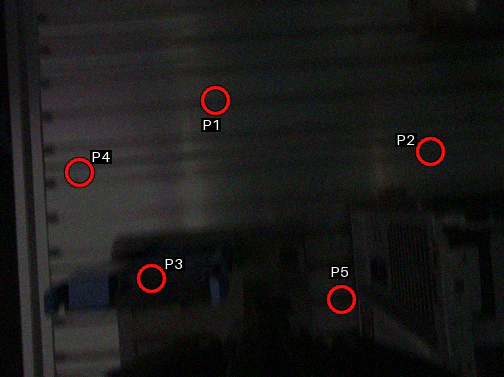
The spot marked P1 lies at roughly thirty-seven centimetres from the camera.
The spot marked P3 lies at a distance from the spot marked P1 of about twenty-three centimetres.
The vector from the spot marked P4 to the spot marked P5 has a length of thirty-four centimetres.
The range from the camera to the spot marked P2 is thirty-seven centimetres.
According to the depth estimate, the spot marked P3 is twenty-one centimetres from the camera.
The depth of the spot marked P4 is thirty-seven centimetres.
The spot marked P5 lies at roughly thirty-six centimetres from the camera.
